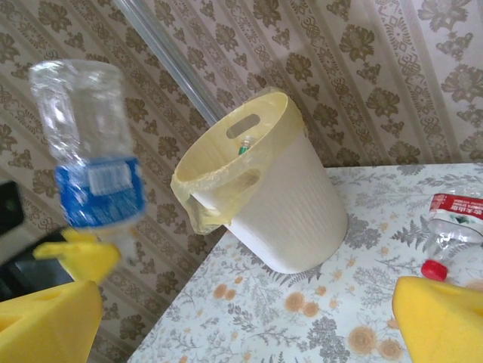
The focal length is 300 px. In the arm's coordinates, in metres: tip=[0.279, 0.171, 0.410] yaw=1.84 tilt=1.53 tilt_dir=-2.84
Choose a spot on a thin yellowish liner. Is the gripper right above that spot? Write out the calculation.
Thin yellowish liner: at (198, 198)
Where the gripper would land: below the picture
Gap right in the picture ≈ -0.169 m
Gap up in the picture ≈ 0.362 m
Picture right, in the arm's axes = (cos(yaw), sin(yaw)) = (cos(1.84), sin(1.84)) = (-0.266, 0.964)
Picture up, in the arm's axes = (-sin(yaw), cos(yaw)) = (-0.964, -0.266)
Move = gap right × picture right + gap up × picture up = -0.169 × (-0.266, 0.964) + 0.362 × (-0.964, -0.266) = (-0.304, -0.259) m
Goal = tip + move = (0.279, 0.171) + (-0.304, -0.259) = (-0.025, -0.088) m
Length of the move = √((-0.304)² + (-0.259)²) = 0.399 m
Lined up (within 0.02 m)? 0.399 ≥ 0.02, so no
